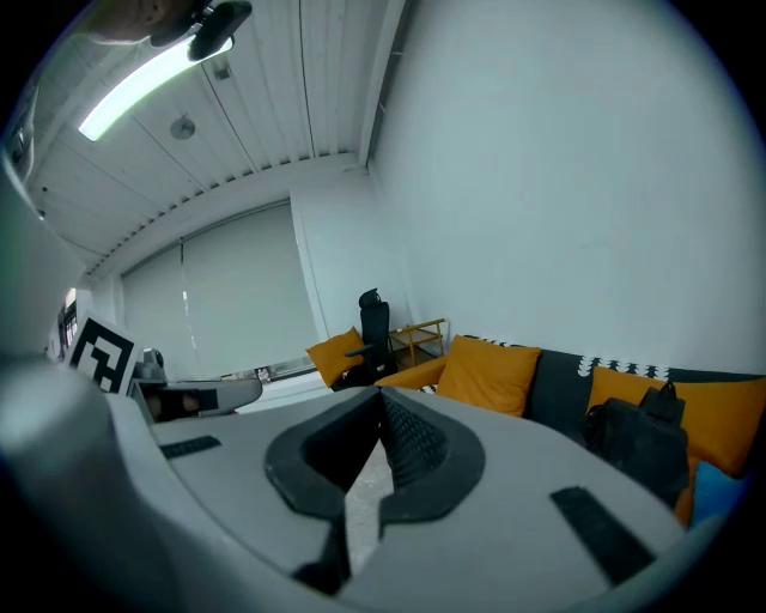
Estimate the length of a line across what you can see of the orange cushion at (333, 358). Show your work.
Physical size ≈ 46.8 cm
Endpoints: (317, 368), (362, 342)
Size in the image = sqrt((362 - 317)^2 + (368 - 342)^2) = 52 px
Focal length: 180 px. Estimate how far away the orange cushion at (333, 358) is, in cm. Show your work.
Distance from the camera = focal length * physical size / size in the image = 180 * 46.8 / 52 = 162.0 cm
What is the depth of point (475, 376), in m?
0.751
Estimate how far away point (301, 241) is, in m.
1.771
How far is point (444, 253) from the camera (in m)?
1.127
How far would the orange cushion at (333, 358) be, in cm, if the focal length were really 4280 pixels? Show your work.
Distance from the camera = focal length * physical size / size in the image = 4280 * 46.8 / 52 = 3852.0 cm
